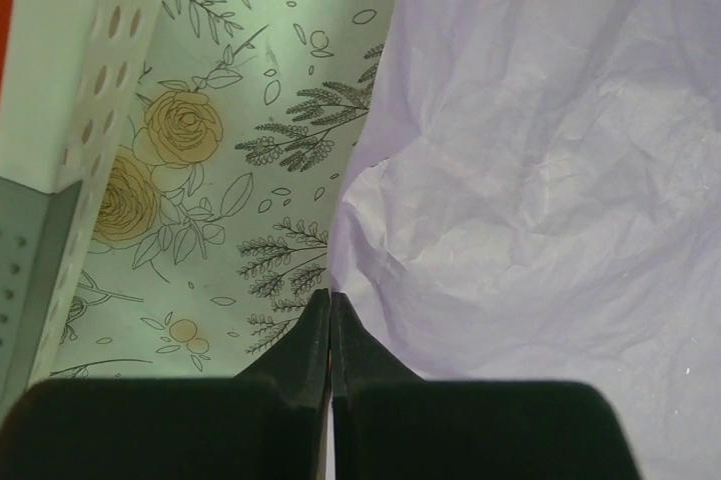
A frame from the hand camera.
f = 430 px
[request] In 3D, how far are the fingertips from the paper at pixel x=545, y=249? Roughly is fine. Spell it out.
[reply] Ninety-seven millimetres.
